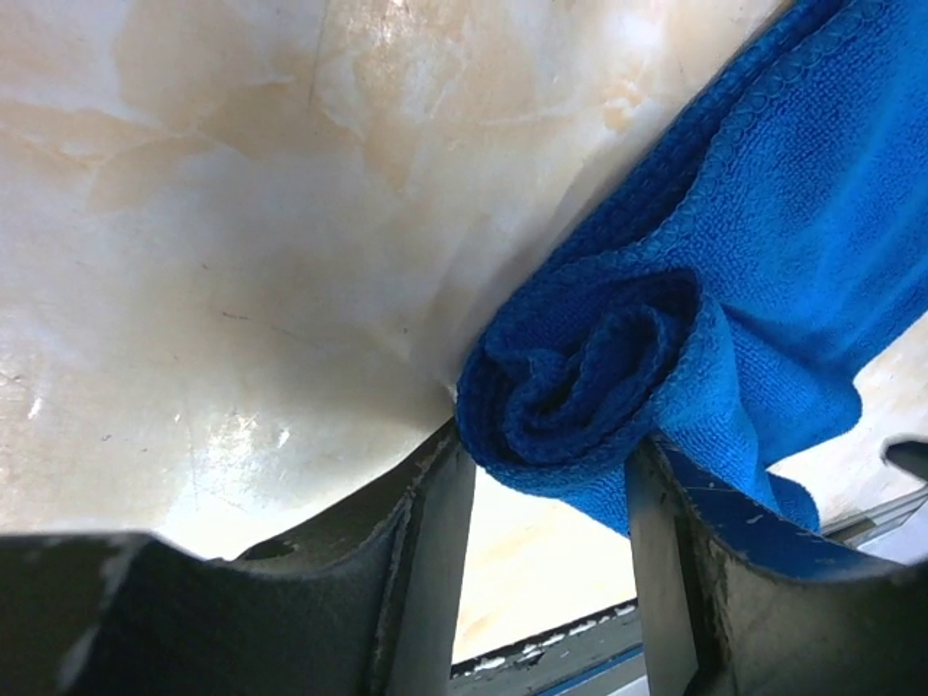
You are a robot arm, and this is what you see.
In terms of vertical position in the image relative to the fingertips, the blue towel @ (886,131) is further up.
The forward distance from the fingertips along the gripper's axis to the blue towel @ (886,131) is 0.05m.
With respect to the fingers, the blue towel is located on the right.
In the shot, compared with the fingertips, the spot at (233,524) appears lower.
